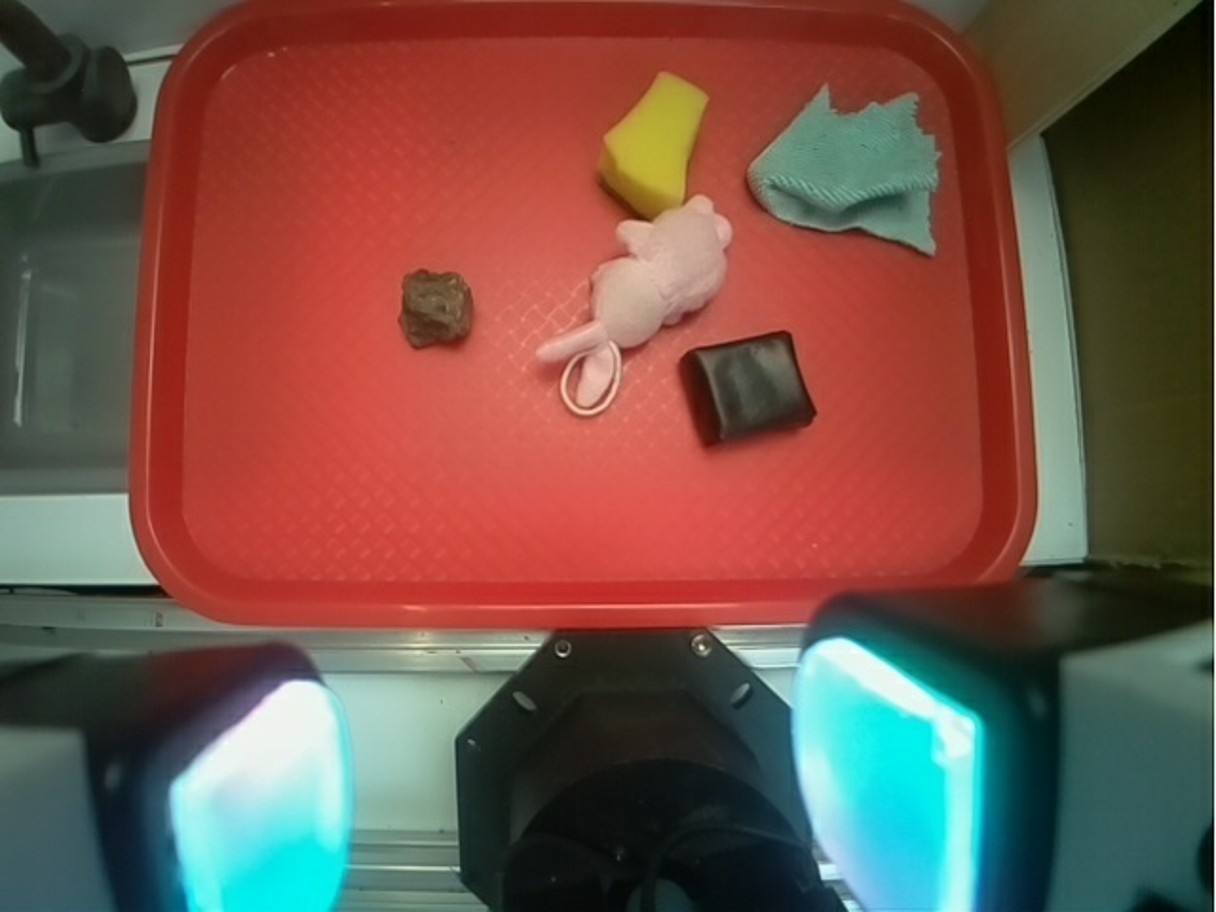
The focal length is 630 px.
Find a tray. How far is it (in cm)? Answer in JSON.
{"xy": [322, 477], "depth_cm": 29.9}
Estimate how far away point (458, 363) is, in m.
0.30
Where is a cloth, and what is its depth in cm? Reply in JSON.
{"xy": [850, 171], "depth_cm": 30.3}
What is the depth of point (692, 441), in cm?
30.2
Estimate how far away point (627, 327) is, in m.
0.28
